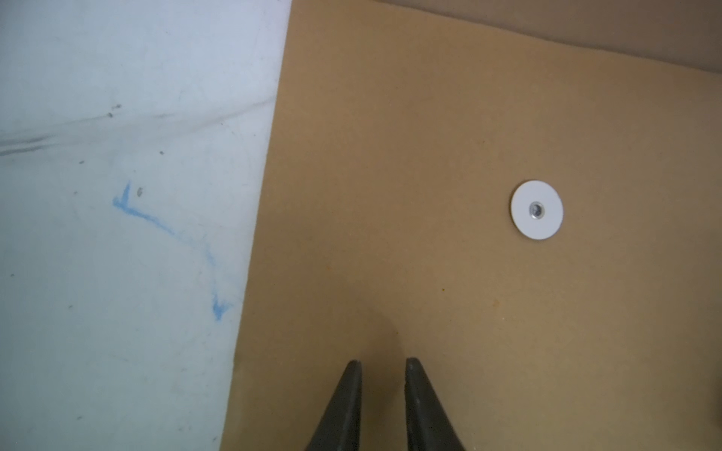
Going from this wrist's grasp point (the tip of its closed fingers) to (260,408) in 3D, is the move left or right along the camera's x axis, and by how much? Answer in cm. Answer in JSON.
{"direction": "left", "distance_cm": 3.9}

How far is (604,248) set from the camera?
114 mm

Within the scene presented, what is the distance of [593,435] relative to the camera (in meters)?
0.102

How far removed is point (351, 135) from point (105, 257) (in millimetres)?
99

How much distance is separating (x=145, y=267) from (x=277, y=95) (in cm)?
7.8

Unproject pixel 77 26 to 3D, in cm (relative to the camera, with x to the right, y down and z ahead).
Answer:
(-11.5, -7.3, 9.9)

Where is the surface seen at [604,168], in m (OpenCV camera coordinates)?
(0.109, -0.026, 0.119)

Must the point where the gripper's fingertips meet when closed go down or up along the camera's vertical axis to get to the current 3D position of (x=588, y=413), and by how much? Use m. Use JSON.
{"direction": "down", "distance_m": 0.021}

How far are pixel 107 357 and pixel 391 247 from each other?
10.5 centimetres

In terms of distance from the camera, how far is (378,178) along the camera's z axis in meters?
0.105

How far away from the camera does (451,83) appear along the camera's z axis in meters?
0.115

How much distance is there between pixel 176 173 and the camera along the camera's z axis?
9.7 cm

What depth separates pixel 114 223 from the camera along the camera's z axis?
3.61 inches

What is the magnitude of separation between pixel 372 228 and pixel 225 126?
0.232ft

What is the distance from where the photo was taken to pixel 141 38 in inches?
3.99

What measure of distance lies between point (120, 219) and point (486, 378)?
0.484ft

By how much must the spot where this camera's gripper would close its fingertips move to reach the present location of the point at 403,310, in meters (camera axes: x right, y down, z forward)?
(0.011, -0.021, 0.001)

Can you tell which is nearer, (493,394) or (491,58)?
(493,394)

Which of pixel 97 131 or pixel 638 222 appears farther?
pixel 638 222

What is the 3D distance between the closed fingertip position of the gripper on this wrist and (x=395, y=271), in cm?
3.5

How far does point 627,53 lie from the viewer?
0.425ft

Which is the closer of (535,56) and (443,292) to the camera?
(443,292)

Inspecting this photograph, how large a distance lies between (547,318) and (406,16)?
13.9 cm

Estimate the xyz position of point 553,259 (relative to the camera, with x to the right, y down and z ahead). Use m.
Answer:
(0.078, 0.013, 0.110)

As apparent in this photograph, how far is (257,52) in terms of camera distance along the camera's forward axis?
108 millimetres
